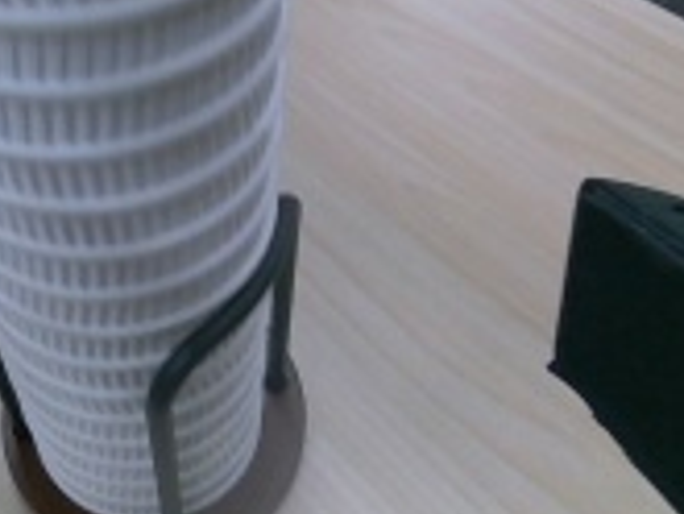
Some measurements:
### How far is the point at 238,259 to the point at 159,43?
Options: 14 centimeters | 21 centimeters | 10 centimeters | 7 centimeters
7 centimeters

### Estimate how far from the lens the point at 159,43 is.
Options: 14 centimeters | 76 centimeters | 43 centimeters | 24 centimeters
14 centimeters

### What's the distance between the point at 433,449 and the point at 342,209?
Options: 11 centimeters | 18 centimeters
11 centimeters

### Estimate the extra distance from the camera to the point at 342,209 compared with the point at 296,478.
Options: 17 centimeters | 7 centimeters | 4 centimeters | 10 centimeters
7 centimeters

